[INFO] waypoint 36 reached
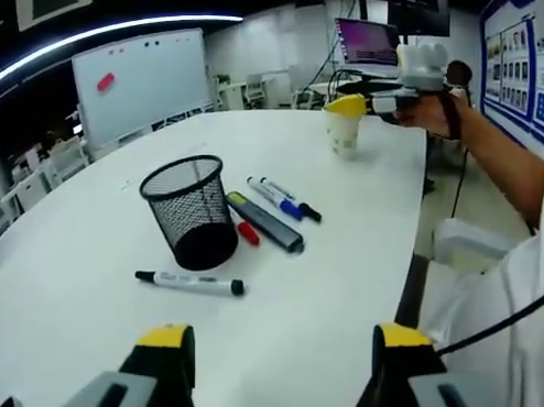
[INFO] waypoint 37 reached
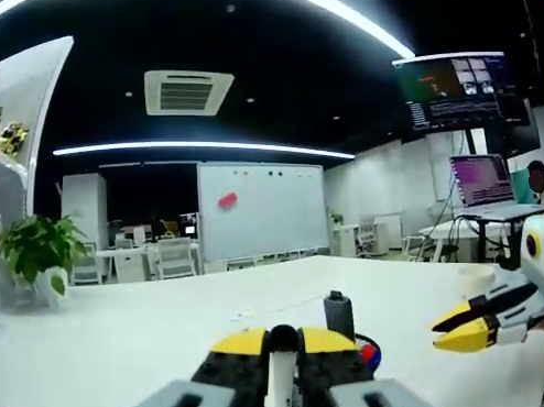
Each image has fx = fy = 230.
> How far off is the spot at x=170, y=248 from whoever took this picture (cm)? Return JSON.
{"estimate_cm": 284.8}
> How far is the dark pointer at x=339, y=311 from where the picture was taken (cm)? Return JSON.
{"estimate_cm": 16.1}
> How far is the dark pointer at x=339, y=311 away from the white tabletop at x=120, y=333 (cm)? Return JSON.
{"estimate_cm": 49.7}
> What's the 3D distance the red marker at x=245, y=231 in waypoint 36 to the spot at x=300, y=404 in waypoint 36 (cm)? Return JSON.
{"estimate_cm": 19.2}
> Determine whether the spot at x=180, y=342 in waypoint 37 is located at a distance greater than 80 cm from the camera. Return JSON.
{"estimate": false}
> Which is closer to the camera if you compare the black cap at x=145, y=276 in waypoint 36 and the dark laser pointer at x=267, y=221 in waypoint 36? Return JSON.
{"estimate": "black cap"}
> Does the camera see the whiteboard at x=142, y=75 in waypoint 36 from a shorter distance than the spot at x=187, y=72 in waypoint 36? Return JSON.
{"estimate": true}
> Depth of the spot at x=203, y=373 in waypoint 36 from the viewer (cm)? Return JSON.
{"estimate_cm": 14.1}
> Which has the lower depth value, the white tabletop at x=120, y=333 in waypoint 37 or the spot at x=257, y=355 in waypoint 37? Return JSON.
{"estimate": "spot at x=257, y=355 in waypoint 37"}
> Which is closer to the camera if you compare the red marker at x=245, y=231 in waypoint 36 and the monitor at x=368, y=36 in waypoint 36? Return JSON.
{"estimate": "red marker"}
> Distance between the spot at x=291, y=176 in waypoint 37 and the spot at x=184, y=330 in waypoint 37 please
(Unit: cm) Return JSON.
{"estimate_cm": 127.6}
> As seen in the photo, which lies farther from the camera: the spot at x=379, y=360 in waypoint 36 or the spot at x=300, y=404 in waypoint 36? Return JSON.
{"estimate": "spot at x=300, y=404 in waypoint 36"}
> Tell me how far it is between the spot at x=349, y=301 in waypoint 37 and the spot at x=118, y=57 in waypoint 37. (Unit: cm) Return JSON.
{"estimate_cm": 257.4}
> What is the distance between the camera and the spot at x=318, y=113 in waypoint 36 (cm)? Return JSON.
{"estimate_cm": 81.5}
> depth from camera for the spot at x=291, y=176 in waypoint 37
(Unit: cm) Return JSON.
{"estimate_cm": 157.5}
